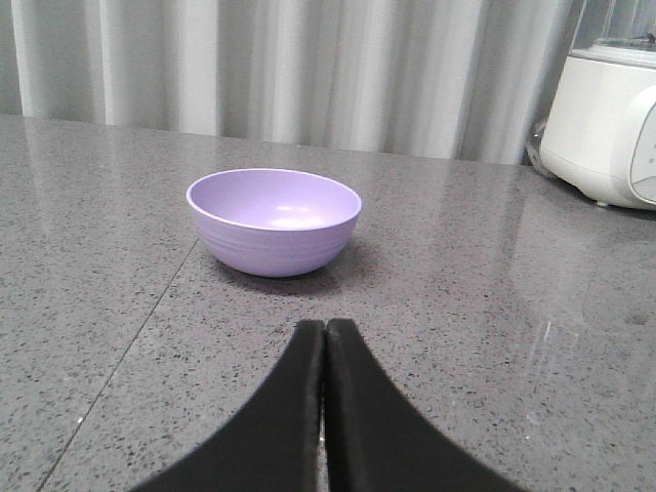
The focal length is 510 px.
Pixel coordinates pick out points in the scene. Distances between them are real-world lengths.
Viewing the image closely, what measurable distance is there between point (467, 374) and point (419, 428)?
0.252 m

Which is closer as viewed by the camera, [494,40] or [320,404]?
[320,404]

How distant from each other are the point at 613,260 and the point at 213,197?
37.5 centimetres

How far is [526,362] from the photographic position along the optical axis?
32.7 centimetres

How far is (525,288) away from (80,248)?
1.181ft

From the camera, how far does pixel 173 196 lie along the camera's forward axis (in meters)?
0.535

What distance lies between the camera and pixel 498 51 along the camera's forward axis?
2.550 ft

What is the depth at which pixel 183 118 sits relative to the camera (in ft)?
2.618

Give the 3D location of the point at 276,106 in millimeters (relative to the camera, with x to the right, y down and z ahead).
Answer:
(-78, -190, 776)

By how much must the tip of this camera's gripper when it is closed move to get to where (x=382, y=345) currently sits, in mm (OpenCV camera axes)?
(35, 44, 208)

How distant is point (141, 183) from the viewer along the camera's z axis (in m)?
0.562

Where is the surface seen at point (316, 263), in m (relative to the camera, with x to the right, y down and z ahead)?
(-0.008, 0.024, 0.371)

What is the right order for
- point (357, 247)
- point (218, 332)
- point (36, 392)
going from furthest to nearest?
point (357, 247)
point (218, 332)
point (36, 392)

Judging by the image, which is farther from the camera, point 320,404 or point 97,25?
point 97,25

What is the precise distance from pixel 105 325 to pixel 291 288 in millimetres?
129

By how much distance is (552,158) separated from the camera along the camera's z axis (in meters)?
0.688

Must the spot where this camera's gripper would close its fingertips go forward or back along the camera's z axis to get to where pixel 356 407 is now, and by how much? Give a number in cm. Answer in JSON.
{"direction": "back", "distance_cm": 4.0}

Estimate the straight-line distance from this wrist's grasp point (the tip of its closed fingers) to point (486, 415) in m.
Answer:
0.193

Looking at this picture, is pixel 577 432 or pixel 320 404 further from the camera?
pixel 577 432

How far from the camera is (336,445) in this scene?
85mm

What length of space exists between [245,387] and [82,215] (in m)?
0.278

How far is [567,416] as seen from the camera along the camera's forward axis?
0.284m

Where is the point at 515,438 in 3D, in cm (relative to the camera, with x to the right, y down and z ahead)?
(9.7, 10.7, 26.6)

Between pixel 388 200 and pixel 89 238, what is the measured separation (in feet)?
1.040

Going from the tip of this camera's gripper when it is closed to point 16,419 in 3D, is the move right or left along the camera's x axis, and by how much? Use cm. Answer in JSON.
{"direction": "left", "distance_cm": 14.9}

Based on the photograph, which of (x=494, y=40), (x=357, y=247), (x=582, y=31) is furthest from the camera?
(x=494, y=40)

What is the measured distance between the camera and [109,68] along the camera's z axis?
0.751 m
